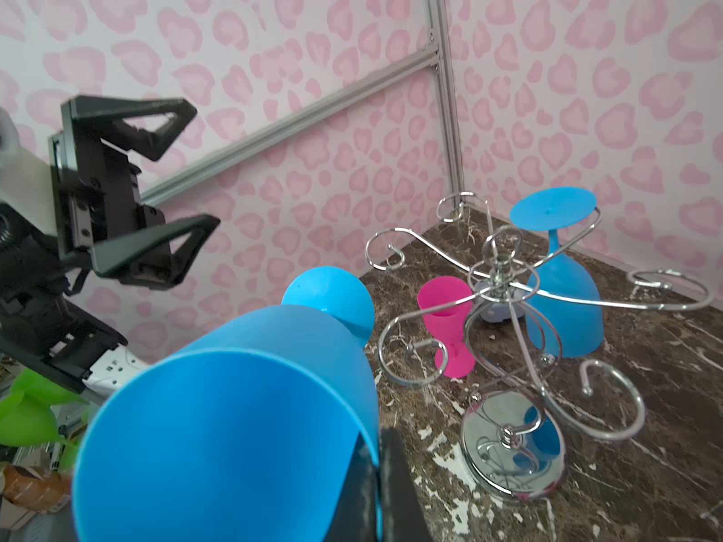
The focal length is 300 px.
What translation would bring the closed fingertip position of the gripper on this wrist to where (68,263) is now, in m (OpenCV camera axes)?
(-0.208, -0.056, 0.129)

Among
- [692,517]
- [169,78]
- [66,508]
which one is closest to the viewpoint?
[692,517]

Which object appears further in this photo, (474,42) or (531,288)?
(474,42)

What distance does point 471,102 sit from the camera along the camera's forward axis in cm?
75.3

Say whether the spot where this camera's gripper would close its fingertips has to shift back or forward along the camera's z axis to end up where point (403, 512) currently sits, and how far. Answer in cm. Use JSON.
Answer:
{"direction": "back", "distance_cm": 3.2}

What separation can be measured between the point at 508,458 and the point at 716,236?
0.475 meters

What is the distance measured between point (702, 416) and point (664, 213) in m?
0.313

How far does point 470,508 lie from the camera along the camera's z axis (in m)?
0.408

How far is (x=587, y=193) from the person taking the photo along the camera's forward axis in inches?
11.39

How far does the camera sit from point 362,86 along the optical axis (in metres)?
0.672

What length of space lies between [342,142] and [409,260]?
0.329m

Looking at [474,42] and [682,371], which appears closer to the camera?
[682,371]

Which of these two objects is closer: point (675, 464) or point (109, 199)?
point (109, 199)

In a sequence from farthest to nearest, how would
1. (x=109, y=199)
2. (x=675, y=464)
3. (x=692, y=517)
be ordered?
1. (x=675, y=464)
2. (x=692, y=517)
3. (x=109, y=199)

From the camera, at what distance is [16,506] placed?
1.916ft

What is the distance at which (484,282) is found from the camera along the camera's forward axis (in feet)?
0.902

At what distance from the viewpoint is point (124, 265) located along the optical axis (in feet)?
0.706

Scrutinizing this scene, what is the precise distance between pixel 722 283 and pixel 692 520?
0.372 metres

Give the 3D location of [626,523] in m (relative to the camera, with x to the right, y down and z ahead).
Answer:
(0.317, 0.283, 0.346)

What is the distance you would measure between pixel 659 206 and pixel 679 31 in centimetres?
24.7

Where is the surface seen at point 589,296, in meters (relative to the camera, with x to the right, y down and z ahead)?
(0.248, 0.026, 0.318)

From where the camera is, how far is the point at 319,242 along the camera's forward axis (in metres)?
0.816

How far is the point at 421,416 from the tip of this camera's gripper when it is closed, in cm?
47.1

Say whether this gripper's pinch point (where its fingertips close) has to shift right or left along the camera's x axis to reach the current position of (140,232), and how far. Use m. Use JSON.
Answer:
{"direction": "left", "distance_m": 0.155}

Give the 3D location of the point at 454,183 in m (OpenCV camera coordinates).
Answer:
(0.289, -0.251, 0.926)

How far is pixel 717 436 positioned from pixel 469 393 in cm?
31.1

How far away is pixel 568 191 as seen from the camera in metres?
0.304
